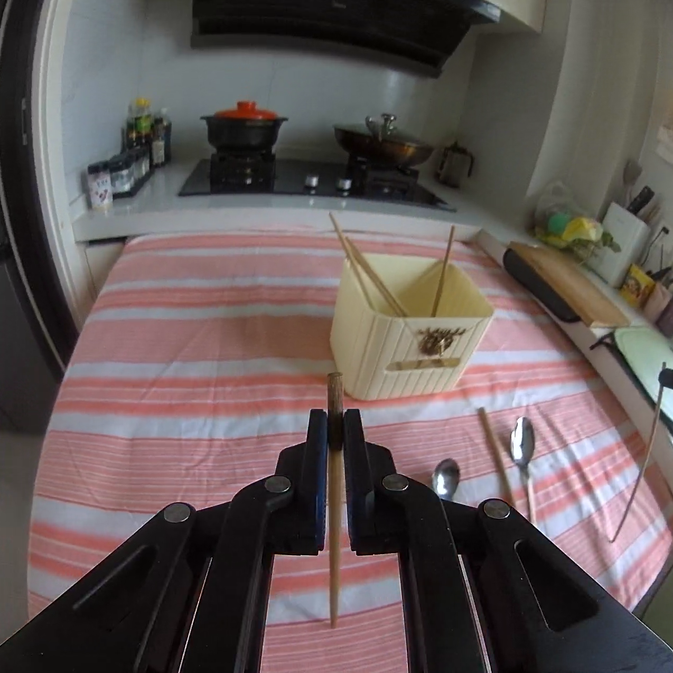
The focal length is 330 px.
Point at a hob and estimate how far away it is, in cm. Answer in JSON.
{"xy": [308, 184], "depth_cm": 76.5}
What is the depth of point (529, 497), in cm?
29.6
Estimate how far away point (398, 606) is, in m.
0.207
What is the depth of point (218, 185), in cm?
72.1
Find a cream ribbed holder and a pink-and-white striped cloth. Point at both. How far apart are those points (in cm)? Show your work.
Cream ribbed holder: at (408, 346), depth ≈ 32.8 cm
Pink-and-white striped cloth: at (208, 356), depth ≈ 38.8 cm
Gap across the image ≈ 23.3 cm
Depth gap = 38.8 - 32.8 = 6.0 cm
Straight-line distance = √(gap across the image² + depth gap²) = √(23.3² + 6.0²) = 24.1 cm
